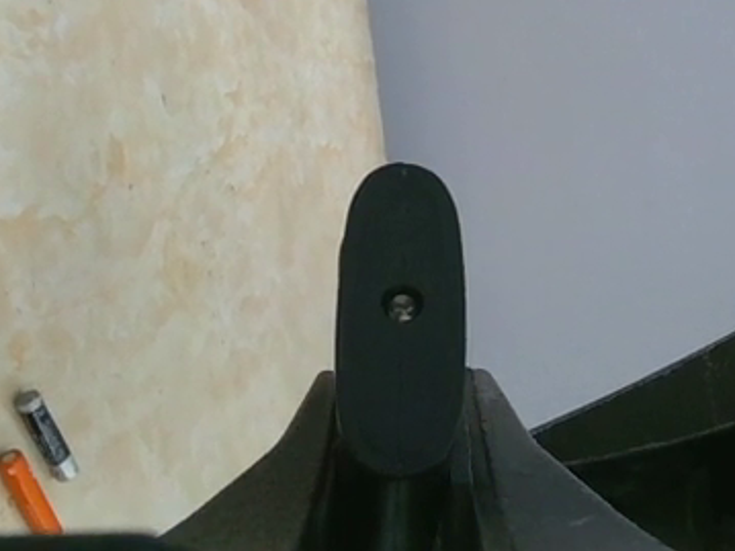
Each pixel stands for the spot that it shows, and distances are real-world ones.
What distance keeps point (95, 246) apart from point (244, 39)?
21.3 cm

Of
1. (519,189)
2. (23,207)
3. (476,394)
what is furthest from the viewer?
(519,189)

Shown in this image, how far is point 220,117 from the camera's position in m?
0.531

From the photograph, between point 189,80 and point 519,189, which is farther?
point 519,189

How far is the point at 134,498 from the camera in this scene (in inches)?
16.92

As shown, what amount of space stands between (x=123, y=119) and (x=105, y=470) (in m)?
0.168

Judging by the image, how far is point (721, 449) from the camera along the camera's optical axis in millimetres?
188

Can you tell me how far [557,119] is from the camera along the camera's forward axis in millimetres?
828

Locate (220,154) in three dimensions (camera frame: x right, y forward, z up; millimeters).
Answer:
(-87, 529, 71)

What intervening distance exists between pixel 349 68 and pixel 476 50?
0.150 metres

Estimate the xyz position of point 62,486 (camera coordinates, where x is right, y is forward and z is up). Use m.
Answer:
(-0.129, 0.382, -0.090)

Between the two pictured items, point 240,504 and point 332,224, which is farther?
point 332,224

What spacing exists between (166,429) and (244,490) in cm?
37.7

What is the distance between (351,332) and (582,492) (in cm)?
3.2

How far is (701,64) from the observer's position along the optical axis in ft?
2.550

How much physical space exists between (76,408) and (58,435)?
0.026 metres

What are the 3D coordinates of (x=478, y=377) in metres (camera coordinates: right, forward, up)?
(0.018, 0.145, -0.017)

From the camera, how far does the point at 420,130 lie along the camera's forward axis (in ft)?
2.860

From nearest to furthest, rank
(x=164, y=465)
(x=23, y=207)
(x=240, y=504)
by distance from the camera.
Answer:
(x=240, y=504)
(x=23, y=207)
(x=164, y=465)

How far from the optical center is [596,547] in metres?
0.082

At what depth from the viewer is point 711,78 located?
778 millimetres

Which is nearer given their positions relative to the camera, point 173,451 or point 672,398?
point 672,398

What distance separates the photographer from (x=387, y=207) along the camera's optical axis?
10.7 centimetres
